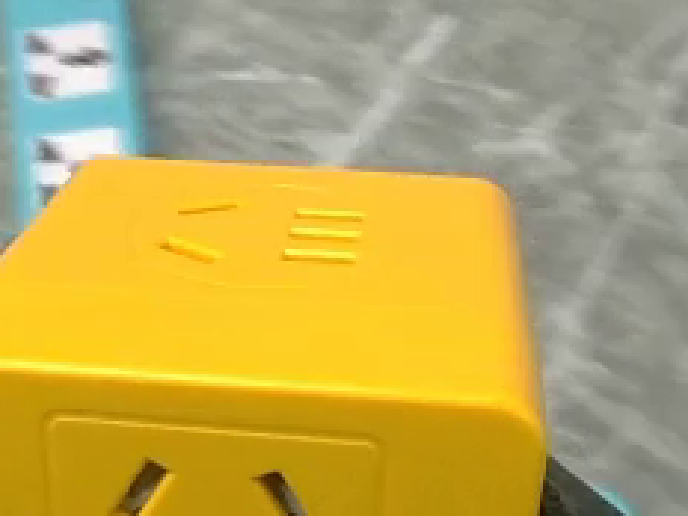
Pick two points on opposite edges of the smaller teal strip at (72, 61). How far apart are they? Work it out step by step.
Physical size ~ 5.0 cm
Opposite edges: (6, 66), (133, 57)
Apparent size = sqrt((133 - 6)**2 + (66 - 57)**2) = 127 px
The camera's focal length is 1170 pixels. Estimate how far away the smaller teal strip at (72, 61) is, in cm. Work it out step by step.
Depth = focal length * physical size / apparent size = 1170 * 5.0 / 127 = 46.1 cm
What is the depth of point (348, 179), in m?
0.147
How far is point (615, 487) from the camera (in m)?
0.418
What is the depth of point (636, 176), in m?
0.467
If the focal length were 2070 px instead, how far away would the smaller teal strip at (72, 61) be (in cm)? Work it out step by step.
Depth = focal length * physical size / apparent size = 2070 * 5.0 / 127 = 81.5 cm
